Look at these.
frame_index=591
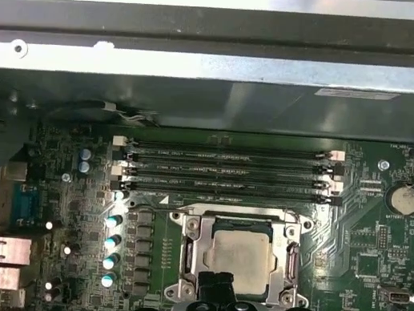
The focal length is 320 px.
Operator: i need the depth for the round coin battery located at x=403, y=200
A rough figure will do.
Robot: 224 millimetres, roughly.
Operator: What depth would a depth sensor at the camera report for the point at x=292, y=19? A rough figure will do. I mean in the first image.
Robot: Somewhere near 82 millimetres.
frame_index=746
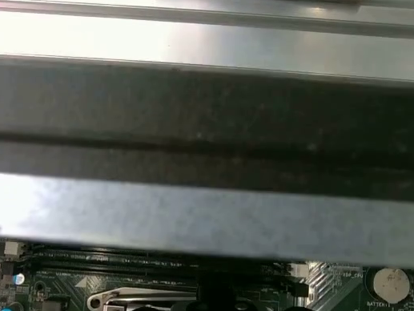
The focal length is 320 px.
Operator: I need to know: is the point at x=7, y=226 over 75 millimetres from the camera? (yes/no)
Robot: no
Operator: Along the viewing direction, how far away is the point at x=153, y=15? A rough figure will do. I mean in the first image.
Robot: The point at x=153, y=15 sits about 82 millimetres away.
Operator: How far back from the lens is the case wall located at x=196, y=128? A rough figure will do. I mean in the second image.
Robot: The camera is 30 millimetres from the case wall located at x=196, y=128.
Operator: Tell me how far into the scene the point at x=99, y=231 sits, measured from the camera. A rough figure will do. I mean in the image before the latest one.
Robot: The point at x=99, y=231 sits about 225 millimetres away.
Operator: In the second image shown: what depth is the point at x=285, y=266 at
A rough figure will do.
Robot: Roughly 167 millimetres.
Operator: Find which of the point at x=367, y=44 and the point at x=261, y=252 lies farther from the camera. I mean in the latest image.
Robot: Probably the point at x=367, y=44.
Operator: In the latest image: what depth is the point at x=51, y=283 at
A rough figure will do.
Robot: The depth is 169 millimetres.
